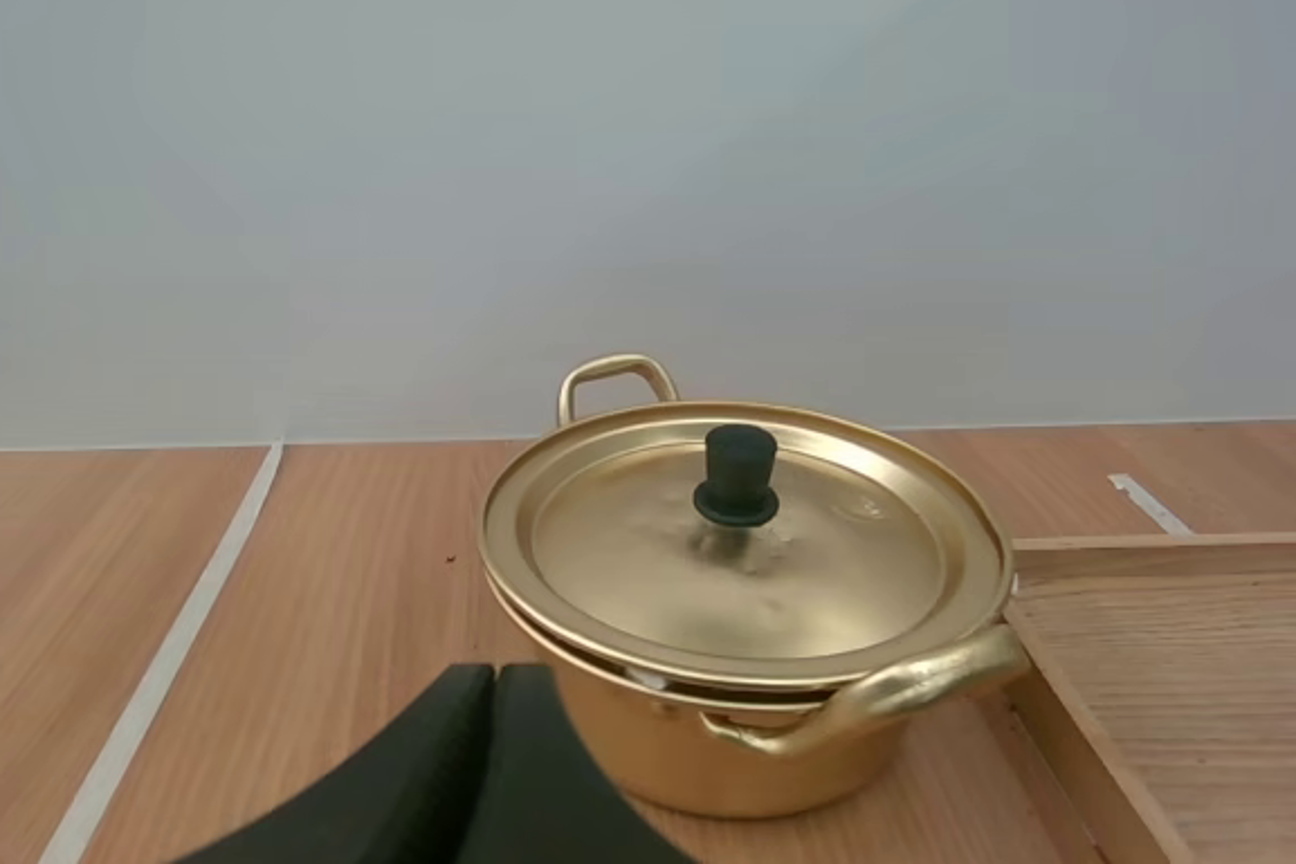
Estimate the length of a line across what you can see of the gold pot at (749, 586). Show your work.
Real span ~ 18.7 cm
Opposite edges: (596, 361), (885, 765)
Apparent span = sqrt((885 - 596)**2 + (765 - 361)**2) = 497 px
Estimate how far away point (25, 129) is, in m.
0.401
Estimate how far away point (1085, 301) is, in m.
0.467
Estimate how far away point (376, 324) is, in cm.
45.9
